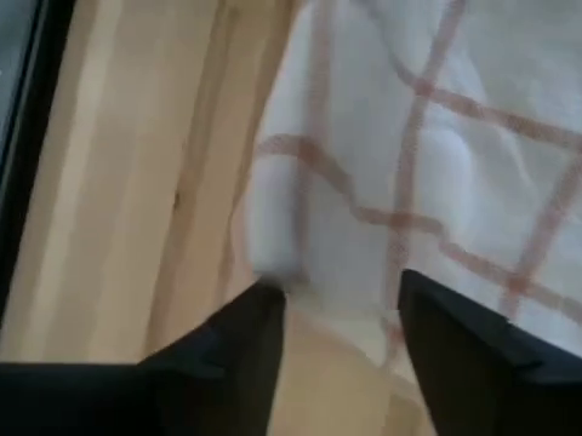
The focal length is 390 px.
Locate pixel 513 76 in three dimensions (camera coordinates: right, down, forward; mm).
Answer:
(110, -70, 191)

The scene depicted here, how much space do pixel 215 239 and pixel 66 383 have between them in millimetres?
211

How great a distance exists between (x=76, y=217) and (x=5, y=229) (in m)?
0.066

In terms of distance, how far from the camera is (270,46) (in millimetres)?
248

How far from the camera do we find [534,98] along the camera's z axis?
187 millimetres

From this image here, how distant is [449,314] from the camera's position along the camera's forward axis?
76 mm

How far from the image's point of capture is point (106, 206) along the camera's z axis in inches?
11.01

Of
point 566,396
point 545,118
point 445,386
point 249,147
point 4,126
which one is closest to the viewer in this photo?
point 566,396

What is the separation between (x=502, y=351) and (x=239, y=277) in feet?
0.613

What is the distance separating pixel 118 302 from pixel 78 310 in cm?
3.6

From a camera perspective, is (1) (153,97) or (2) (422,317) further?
(1) (153,97)

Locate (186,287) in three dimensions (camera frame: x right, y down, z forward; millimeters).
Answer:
(-66, 44, 248)

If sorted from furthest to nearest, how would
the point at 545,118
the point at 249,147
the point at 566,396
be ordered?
the point at 249,147, the point at 545,118, the point at 566,396

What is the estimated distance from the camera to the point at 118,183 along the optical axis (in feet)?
0.913

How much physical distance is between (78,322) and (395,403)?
218 millimetres

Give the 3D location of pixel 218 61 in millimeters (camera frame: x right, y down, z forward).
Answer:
(-48, -104, 261)

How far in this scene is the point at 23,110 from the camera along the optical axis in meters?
0.305

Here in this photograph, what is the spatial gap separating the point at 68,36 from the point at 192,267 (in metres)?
0.224

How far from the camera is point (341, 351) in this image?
0.685 feet

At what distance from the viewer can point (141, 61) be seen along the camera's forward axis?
28.6cm

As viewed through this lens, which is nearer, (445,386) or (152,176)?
(445,386)

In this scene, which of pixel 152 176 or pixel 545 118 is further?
pixel 152 176

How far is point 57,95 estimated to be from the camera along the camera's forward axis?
312 millimetres
